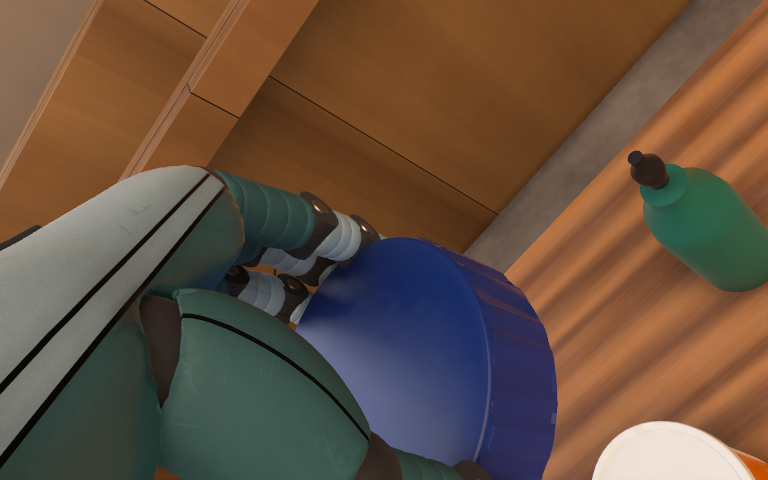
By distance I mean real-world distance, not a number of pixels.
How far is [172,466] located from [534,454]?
0.082 metres

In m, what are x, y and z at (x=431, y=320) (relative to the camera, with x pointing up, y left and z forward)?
(-0.019, -0.011, 0.139)

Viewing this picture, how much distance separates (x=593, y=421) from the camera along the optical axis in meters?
0.584

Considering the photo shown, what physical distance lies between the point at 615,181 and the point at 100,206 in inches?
25.27

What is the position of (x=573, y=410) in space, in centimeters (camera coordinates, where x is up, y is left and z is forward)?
(-17.6, -19.6, 60.2)

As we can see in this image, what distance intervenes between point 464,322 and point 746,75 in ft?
1.979

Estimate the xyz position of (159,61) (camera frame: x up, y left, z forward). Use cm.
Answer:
(35.3, 44.4, 115.2)

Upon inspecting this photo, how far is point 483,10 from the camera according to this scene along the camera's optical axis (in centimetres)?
135.1

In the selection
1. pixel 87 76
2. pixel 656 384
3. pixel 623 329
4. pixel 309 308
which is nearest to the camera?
pixel 309 308

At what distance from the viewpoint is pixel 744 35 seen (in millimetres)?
603

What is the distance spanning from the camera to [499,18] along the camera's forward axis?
1380 millimetres

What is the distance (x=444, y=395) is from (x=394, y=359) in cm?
1.9

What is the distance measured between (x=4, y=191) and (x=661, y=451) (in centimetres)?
127.7

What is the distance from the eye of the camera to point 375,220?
162.6cm

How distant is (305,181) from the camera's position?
1.457 m

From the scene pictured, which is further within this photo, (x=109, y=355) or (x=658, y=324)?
(x=658, y=324)

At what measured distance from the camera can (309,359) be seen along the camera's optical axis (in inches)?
3.38

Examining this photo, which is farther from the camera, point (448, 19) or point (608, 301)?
point (448, 19)

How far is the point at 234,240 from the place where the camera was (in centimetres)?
10.5

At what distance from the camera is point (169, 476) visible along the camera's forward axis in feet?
5.266

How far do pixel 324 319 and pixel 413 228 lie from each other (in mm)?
1535

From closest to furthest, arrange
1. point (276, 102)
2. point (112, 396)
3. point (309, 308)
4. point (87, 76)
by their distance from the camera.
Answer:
point (112, 396)
point (309, 308)
point (87, 76)
point (276, 102)
